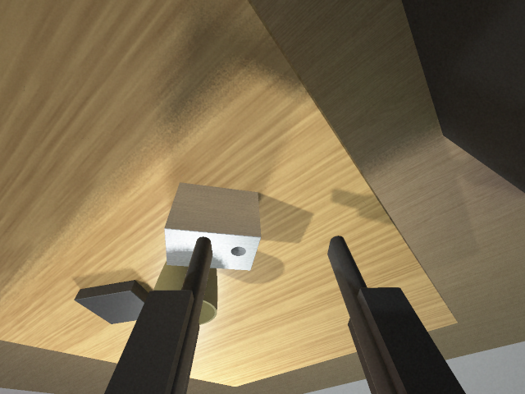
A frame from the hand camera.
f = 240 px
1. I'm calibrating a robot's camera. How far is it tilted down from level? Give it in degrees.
49
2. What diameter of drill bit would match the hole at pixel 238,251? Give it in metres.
0.016
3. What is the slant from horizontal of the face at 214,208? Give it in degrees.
90
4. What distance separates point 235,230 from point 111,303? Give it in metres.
0.321
